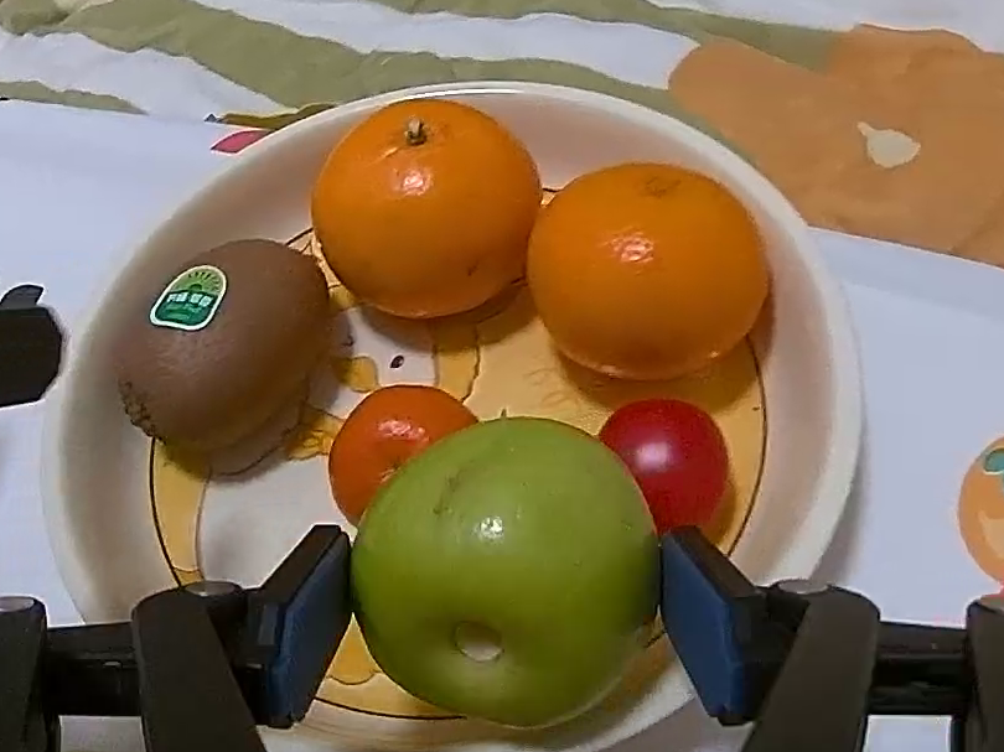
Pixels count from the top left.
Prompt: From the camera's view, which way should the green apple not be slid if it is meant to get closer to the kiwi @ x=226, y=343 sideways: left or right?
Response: Right.

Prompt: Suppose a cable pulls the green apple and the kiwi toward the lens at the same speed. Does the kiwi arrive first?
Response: No.

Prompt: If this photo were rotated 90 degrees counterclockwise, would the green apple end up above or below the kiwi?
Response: Above.

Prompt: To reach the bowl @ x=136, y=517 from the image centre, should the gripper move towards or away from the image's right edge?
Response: Away from.

